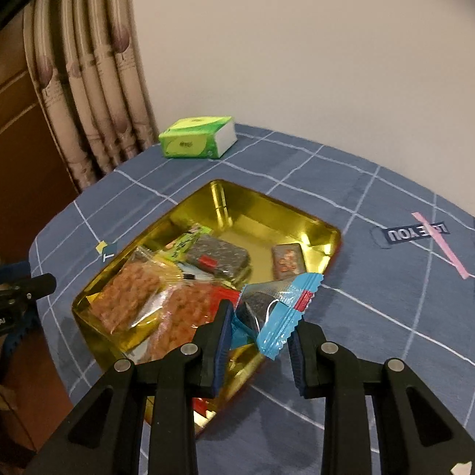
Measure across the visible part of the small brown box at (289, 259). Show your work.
Real size ≈ 3.1 cm
Endpoints: (273, 263), (303, 257)
Apparent size = sqrt((303 - 273)^2 + (263 - 257)^2) = 31 px
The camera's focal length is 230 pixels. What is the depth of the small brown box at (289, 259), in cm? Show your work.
Distance from the camera = focal length * real size / apparent size = 230 * 3.1 / 31 = 23.0 cm
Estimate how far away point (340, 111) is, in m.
0.362
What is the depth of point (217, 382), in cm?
6.7
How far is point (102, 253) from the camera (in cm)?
26.9
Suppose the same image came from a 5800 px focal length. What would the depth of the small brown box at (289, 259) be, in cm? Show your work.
Distance from the camera = focal length * real size / apparent size = 5800 * 3.1 / 31 = 580.0 cm
